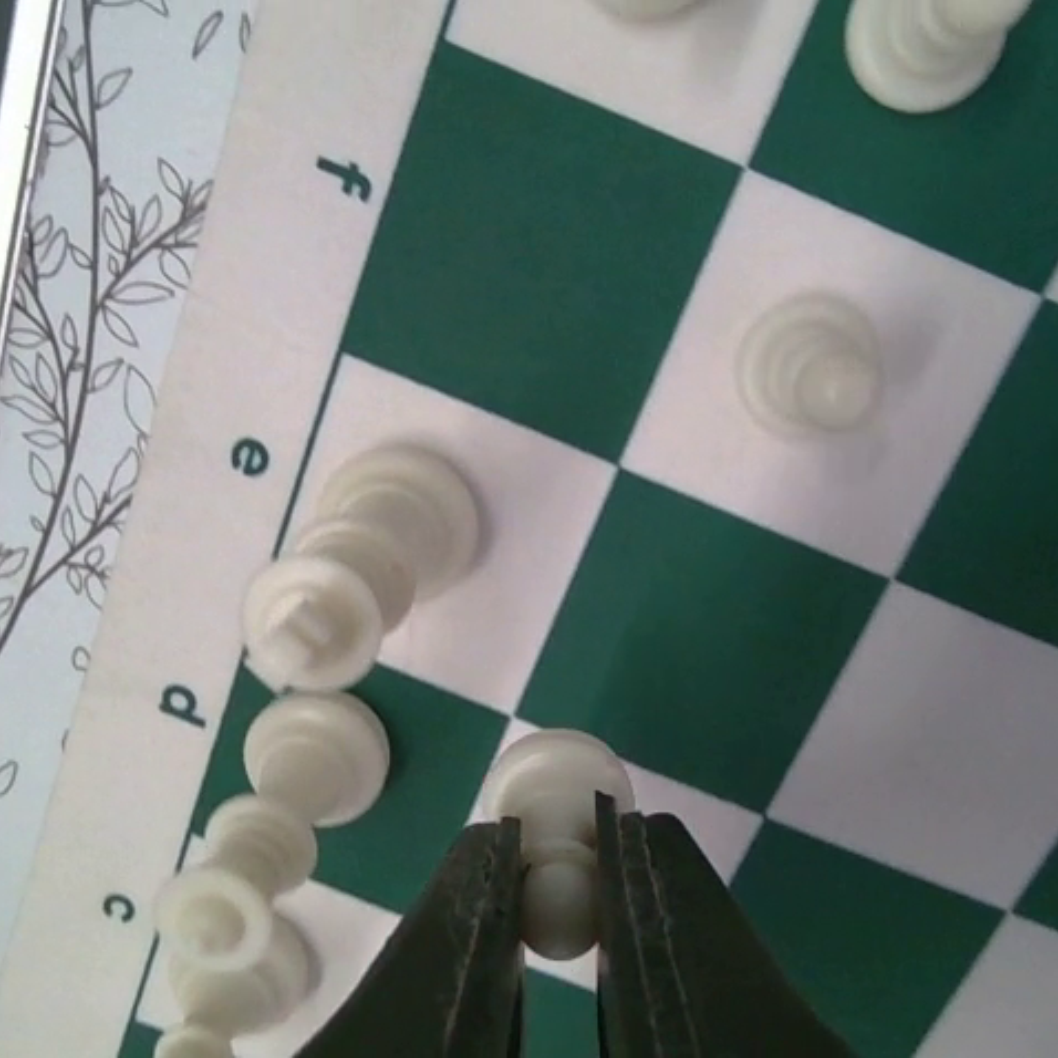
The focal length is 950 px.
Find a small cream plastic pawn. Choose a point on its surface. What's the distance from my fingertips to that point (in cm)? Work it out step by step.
Where the fingertips would meet: at (576, 873), depth ≈ 9.5 cm
Small cream plastic pawn: at (262, 846), depth ≈ 10.3 cm
Forward = object depth - fingertip depth = 10.3 - 9.5 = 0.8 cm
Right of the fingertips ≈ -3.4 cm
Down from the fingertips ≈ 0.0 cm
Total distance = √(forward² + right² + down²) = √(0.8² + (-3.4)² + 0.0²) = 3.5 cm
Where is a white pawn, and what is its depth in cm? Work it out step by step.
Pixel: (908, 56)
Edges: (846, 54), (999, 54)
Apparent size = 999 - 846 = 153 px
Real size ≈ 1.5 cm
Depth = focal length × real size / apparent size = 950 × 1.5 / 153 = 9.3 cm
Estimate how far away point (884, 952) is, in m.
0.134
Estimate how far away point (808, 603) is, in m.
0.120
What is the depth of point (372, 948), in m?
0.141
